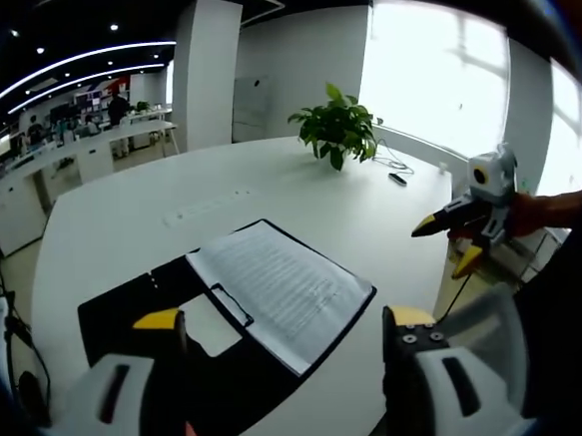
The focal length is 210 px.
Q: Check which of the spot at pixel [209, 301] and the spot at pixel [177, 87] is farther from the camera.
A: spot at pixel [177, 87]
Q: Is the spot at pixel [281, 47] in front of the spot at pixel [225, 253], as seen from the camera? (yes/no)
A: No
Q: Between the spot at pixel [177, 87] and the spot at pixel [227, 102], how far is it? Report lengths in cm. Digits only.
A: 78
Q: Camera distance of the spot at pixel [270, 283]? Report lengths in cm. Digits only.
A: 35
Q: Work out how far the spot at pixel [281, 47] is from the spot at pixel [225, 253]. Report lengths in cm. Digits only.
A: 332
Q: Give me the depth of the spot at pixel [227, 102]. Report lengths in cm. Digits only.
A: 258
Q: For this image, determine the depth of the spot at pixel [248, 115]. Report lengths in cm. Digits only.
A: 320
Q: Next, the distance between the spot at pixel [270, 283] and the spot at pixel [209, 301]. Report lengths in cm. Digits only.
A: 11
